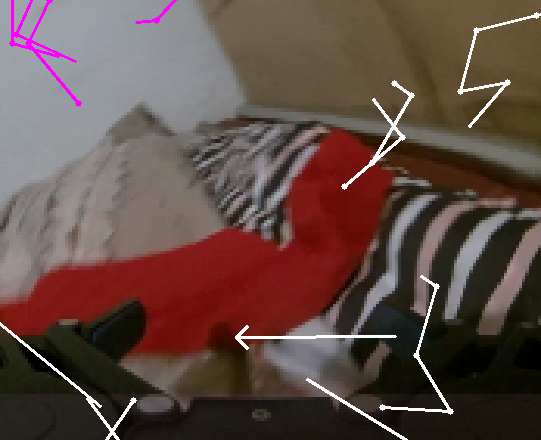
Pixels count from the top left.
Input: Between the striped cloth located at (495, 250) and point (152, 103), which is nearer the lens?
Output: the striped cloth located at (495, 250)
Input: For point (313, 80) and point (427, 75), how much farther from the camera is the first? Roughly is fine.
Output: approx. 34 cm
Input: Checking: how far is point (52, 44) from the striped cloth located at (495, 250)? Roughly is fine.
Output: approx. 142 cm
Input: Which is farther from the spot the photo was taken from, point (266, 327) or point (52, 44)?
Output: point (52, 44)
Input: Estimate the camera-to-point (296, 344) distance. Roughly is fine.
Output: approx. 19 cm
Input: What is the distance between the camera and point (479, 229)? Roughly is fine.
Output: approx. 17 cm
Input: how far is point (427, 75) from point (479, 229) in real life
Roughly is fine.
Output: approx. 40 cm
